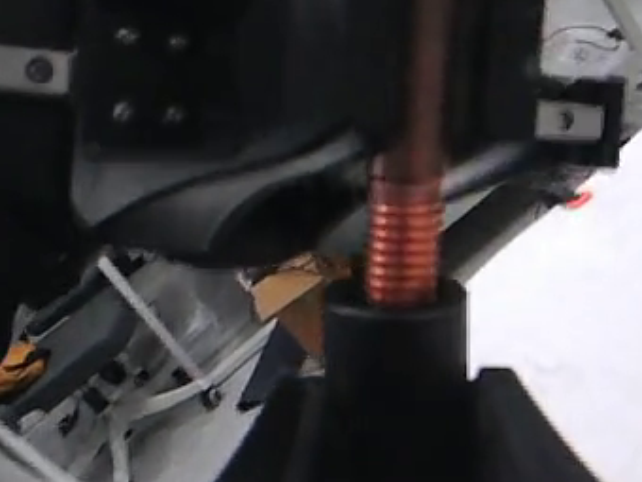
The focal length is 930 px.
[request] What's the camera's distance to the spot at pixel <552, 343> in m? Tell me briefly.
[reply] Roughly 0.610 metres.
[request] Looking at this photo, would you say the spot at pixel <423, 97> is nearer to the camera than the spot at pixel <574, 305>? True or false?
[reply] true
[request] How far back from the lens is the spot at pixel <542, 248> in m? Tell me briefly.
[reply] Roughly 0.734 metres.
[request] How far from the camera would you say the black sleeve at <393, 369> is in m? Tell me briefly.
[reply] Its depth is about 0.104 metres.
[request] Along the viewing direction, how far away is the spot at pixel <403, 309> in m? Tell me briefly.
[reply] 0.107 metres.
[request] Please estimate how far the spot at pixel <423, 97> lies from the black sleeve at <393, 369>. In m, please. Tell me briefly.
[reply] approx 0.031 metres
